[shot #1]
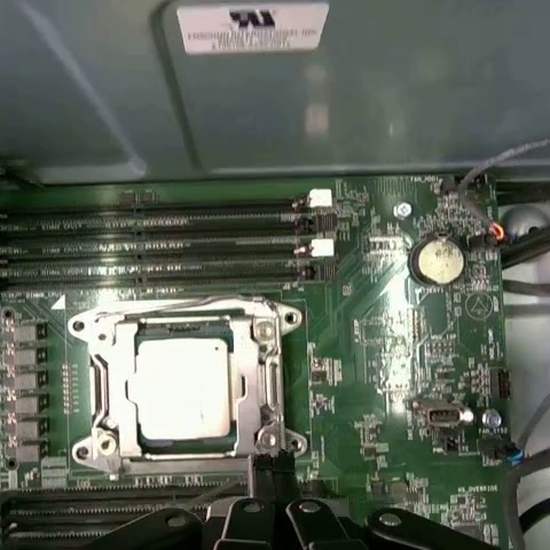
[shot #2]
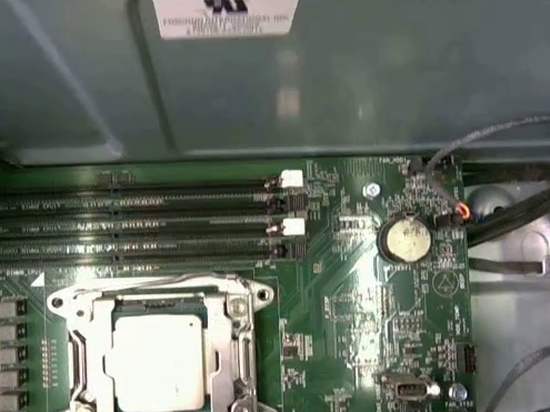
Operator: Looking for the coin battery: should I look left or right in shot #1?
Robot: Right
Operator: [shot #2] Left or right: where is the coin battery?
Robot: Right
